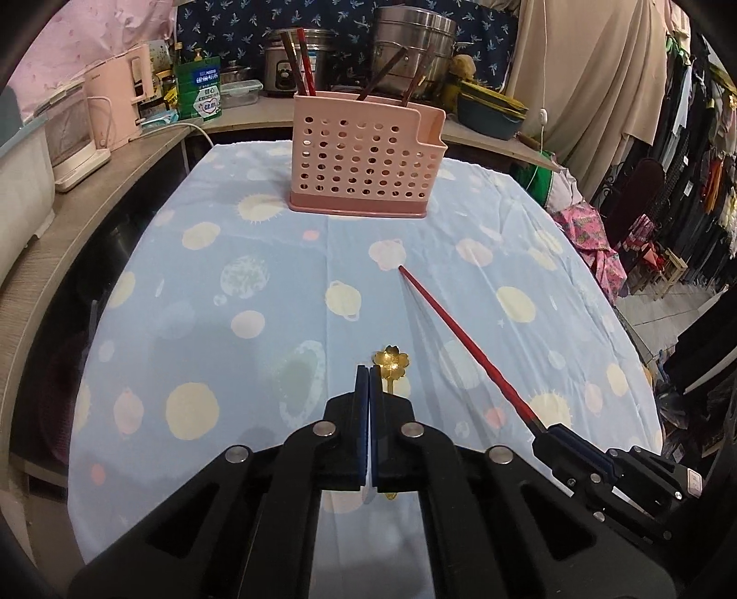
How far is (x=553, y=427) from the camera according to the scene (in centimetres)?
13.5

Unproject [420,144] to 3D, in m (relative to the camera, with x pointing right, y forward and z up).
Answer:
(0.059, 0.288, 0.178)

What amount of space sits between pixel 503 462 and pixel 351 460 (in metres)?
0.041

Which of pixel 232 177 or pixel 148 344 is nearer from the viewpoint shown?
pixel 148 344

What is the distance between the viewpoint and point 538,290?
0.311m

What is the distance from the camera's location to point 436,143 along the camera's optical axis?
32.6cm

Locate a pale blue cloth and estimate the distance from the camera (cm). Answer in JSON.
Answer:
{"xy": [231, 277], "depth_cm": 25.3}

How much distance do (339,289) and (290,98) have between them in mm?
820

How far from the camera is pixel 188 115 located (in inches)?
19.85

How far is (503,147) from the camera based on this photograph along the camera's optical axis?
2.191ft

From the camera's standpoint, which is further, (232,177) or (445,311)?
(232,177)

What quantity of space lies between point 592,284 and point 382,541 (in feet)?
1.464

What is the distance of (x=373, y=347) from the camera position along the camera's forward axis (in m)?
0.233

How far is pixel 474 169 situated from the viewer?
54.2 cm

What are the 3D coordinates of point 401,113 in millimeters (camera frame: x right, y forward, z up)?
(35, 254, 197)

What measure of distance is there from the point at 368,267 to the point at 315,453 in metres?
0.234

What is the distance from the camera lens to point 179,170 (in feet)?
1.818

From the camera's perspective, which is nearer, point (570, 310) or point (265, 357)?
point (265, 357)
